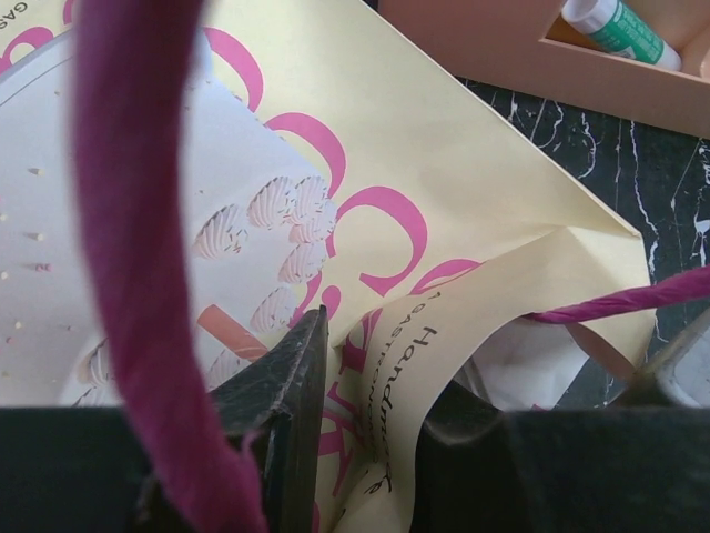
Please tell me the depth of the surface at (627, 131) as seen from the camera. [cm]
27.0
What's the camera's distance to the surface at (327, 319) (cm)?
16.0
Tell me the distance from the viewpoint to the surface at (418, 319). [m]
0.114
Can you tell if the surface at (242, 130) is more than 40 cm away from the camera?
no
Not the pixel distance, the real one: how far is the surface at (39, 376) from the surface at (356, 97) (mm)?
133
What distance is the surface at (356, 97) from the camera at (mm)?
171
